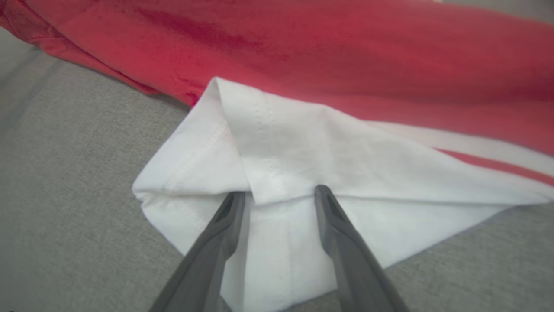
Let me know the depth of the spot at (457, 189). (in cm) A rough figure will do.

About 9cm.

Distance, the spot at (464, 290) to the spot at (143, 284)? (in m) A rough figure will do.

I'd say 0.14m.

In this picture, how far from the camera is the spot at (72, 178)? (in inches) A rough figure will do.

5in from the camera.

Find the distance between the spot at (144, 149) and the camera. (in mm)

Depth: 131mm.

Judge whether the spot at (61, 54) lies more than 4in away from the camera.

Yes

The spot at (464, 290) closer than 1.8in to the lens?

No

